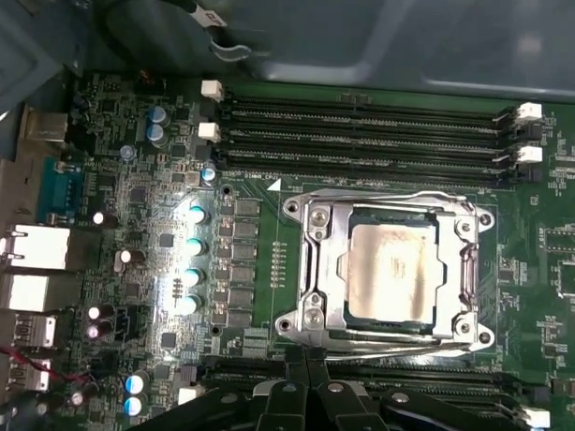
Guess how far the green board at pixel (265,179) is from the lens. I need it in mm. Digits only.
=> 180
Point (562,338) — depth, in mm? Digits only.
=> 177
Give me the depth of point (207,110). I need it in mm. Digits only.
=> 165
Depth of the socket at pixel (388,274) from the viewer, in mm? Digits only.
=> 169
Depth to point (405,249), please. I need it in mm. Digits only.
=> 171
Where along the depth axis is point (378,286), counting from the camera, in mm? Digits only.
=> 169
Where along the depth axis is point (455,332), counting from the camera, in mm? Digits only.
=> 169
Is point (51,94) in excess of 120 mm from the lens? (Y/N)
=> Y
